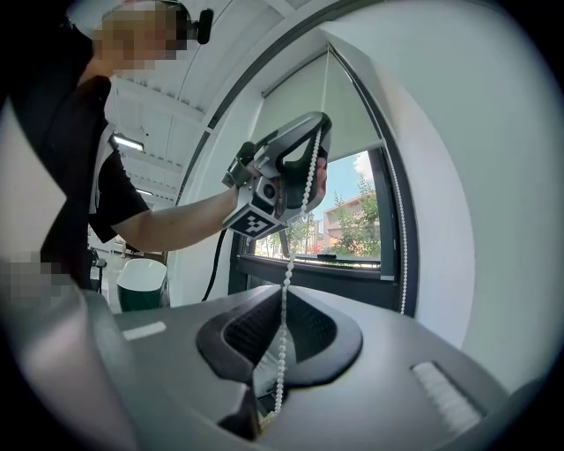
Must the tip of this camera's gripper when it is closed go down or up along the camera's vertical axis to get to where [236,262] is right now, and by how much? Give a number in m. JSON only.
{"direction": "down", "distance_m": 0.147}

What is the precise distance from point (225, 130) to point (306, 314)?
38.20 inches

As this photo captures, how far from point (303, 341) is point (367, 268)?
0.306 meters

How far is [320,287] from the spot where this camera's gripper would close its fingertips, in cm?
31.2

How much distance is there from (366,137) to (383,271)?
337mm

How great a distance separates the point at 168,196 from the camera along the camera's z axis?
12.905 feet

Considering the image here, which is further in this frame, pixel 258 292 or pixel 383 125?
pixel 383 125

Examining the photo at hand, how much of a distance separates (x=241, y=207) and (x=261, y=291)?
0.102 meters

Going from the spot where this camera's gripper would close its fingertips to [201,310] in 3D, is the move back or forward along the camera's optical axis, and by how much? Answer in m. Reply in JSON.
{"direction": "back", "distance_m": 0.047}

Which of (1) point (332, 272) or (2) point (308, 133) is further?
(1) point (332, 272)

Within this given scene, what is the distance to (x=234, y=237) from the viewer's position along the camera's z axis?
26.99 inches

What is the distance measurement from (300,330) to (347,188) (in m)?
0.598

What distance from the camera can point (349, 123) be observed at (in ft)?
1.051

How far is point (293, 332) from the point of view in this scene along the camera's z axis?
87 mm

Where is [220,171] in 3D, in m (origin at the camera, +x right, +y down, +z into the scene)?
(-0.361, -0.293, 0.661)

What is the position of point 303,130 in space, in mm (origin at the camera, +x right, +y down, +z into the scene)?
(20, -107, 133)

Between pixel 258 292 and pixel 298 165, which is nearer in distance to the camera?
pixel 258 292

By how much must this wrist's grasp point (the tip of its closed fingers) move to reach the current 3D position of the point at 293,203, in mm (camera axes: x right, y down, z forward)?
(17, -79, 60)

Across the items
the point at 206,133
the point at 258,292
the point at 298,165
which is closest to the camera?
the point at 258,292

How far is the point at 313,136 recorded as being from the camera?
0.141 meters

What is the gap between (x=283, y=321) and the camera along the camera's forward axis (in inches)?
3.89

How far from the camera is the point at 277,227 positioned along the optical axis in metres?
0.181

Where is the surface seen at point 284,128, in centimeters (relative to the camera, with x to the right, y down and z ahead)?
(-0.3, -11.8, 14.2)

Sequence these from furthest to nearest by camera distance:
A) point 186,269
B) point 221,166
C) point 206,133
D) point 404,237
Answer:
point 206,133 → point 221,166 → point 186,269 → point 404,237

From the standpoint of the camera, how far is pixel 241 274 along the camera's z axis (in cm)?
64.7

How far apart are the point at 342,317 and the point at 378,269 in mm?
306

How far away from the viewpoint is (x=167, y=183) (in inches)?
122.74
